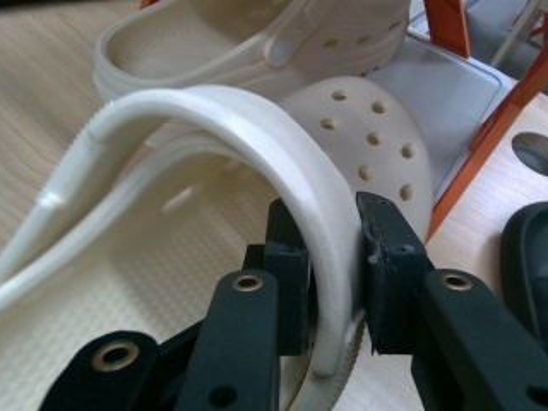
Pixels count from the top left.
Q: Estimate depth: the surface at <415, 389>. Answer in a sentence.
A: The estimated depth of the surface at <415, 389> from the camera is 18 centimetres.
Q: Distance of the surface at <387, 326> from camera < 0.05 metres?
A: nope
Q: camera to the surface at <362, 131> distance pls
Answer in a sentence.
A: The estimated depth of the surface at <362, 131> from the camera is 19 centimetres.
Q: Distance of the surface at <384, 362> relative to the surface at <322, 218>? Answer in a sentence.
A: From the surface at <322, 218> to the surface at <384, 362> it is 13 centimetres.
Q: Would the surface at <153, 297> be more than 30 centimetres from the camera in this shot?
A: nope
